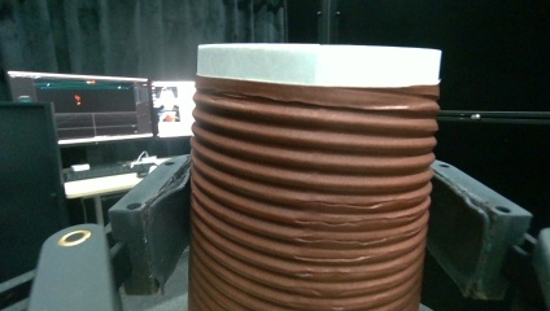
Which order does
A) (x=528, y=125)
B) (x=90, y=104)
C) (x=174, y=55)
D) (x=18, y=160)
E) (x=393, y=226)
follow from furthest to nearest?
(x=174, y=55) > (x=90, y=104) > (x=18, y=160) > (x=528, y=125) > (x=393, y=226)

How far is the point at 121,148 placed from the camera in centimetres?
173.4

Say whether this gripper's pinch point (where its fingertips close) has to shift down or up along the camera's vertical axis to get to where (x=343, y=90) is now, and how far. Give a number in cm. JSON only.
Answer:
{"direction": "up", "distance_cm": 1.9}

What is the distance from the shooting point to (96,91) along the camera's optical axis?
1.477 metres

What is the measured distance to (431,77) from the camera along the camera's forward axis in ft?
0.202

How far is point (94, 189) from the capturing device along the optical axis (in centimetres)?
122.6

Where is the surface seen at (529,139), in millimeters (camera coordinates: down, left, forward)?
(-52, -846, 920)

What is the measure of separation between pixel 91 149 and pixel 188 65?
2.671 feet

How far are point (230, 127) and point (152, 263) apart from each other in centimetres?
4.0

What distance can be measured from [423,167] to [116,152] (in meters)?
1.943

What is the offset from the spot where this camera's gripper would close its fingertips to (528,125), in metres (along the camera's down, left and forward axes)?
(-0.105, -0.825, 0.801)

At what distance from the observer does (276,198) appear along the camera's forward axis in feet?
0.188

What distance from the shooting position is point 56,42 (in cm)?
151.4

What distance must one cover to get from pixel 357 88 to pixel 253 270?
44 mm

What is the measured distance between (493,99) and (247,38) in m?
1.667

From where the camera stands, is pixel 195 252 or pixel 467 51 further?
pixel 467 51

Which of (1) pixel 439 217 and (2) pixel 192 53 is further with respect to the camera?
(2) pixel 192 53

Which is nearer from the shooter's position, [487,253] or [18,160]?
[487,253]

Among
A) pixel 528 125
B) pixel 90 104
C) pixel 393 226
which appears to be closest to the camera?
pixel 393 226

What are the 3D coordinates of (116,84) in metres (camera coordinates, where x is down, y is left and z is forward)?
(-0.384, 0.861, 1.525)

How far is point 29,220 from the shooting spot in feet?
4.085

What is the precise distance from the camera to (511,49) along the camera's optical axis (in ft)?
2.979

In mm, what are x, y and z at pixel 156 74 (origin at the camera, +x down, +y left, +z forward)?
(-523, 761, 1814)

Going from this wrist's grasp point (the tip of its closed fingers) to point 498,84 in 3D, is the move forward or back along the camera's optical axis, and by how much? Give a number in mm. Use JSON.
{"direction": "forward", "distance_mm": 833}

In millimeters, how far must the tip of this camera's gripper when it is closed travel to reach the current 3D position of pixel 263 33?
2277

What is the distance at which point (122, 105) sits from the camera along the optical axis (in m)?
1.565

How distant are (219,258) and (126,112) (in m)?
1.747
